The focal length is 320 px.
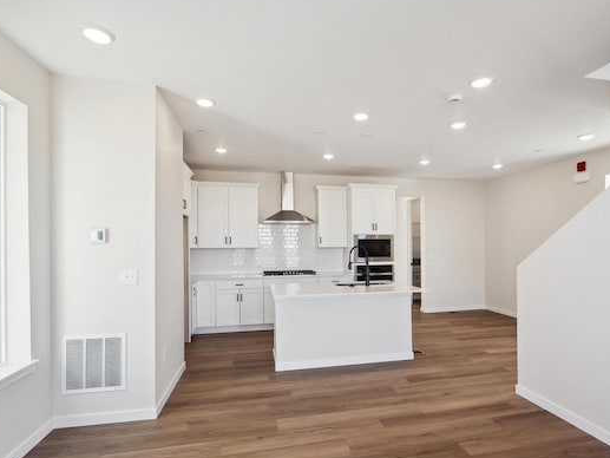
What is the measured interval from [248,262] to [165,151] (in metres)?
3.09

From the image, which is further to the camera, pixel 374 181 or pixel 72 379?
pixel 374 181

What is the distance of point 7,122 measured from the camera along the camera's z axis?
89.0 inches

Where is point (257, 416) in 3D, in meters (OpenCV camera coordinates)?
(-0.37, 1.51, 2.62)

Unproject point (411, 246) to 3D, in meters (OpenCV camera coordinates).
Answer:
(2.47, 0.40, 7.37)

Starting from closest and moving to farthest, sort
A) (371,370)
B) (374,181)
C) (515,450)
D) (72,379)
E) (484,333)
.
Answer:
(515,450)
(72,379)
(371,370)
(484,333)
(374,181)

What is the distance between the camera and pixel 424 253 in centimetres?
630

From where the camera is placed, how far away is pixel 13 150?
227cm

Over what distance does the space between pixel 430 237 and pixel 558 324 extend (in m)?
3.96

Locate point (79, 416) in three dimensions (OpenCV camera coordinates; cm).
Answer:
(-169, 142, 253)

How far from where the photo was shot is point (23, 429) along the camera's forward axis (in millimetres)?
2198

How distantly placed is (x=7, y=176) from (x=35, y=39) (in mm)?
884

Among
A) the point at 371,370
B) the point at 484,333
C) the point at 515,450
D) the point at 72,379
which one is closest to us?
the point at 515,450

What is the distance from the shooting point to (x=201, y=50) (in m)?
2.15

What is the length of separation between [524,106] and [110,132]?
11.8 ft

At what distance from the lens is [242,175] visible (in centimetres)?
582

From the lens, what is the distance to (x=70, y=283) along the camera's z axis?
252cm

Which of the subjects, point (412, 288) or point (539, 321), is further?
point (412, 288)

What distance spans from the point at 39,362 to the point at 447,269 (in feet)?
20.4

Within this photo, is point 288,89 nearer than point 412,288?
Yes

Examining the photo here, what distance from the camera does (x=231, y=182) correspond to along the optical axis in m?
5.61

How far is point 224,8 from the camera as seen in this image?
1759 mm

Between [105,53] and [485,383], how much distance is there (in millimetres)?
4172
